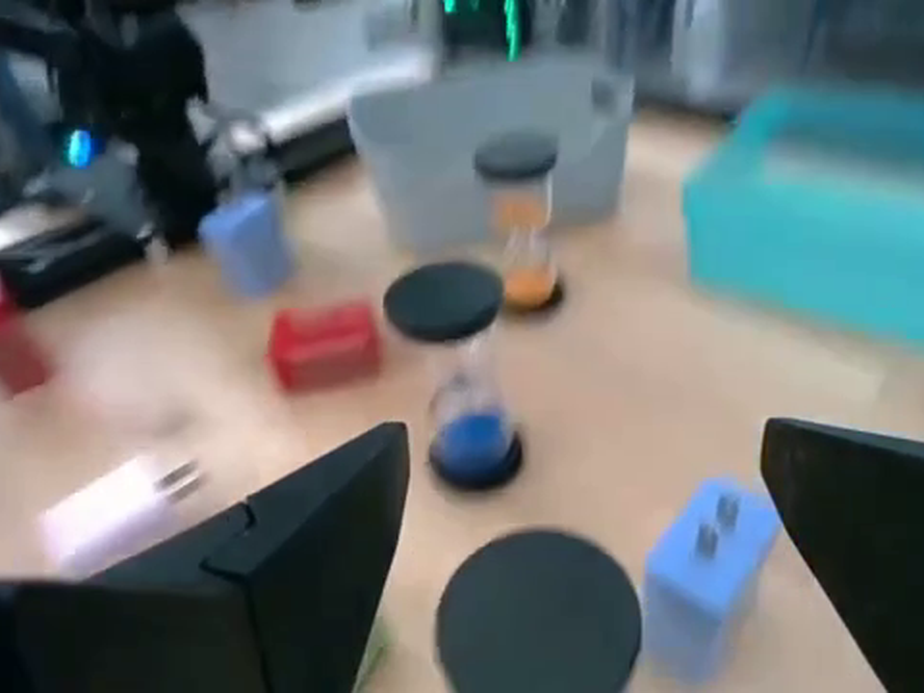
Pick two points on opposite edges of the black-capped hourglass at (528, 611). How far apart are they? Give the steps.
Physical size ≈ 4.6 cm
Edges: (437, 611), (640, 611)
Size in pixels = 640 − 437 = 203 px
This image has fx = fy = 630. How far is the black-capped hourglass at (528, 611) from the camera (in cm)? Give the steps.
Depth = focal length × physical size / size in pixels = 630 × 4.6 / 203 = 14.3 cm
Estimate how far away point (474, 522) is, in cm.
27.8
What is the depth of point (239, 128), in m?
0.540
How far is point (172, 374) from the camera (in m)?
0.373
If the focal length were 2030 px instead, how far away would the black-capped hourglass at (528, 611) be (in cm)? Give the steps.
Depth = focal length × physical size / size in pixels = 2030 × 4.6 / 203 = 46.0 cm
